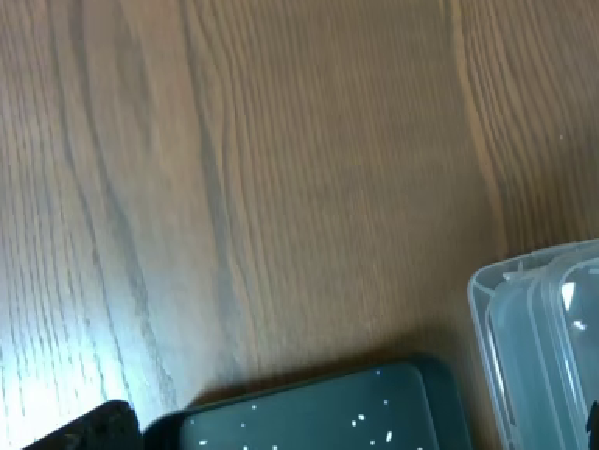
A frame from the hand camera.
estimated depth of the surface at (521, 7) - 15.4 inches
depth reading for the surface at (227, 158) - 13.9 inches
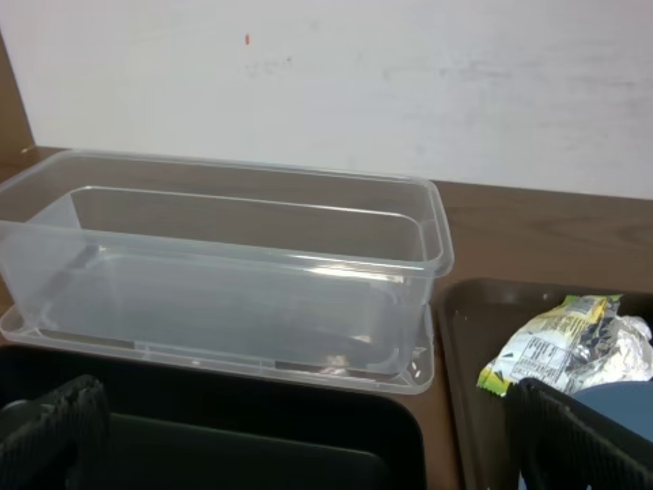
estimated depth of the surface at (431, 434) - 10.9 inches
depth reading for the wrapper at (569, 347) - 12.1 inches
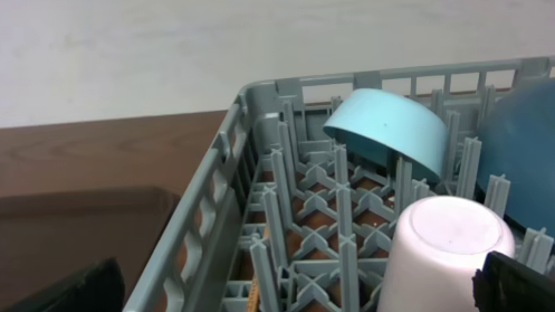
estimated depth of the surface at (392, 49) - 22.2 inches
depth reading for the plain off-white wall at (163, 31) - 23.2 inches
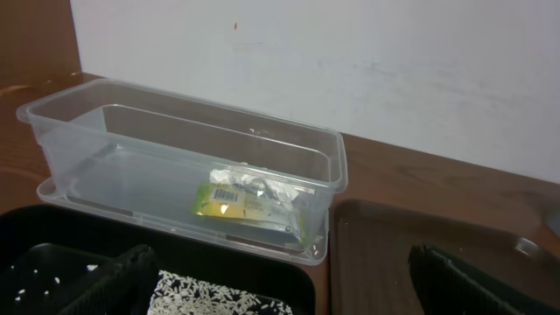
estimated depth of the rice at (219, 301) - 10.2 inches
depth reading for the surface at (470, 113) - 22.7 inches
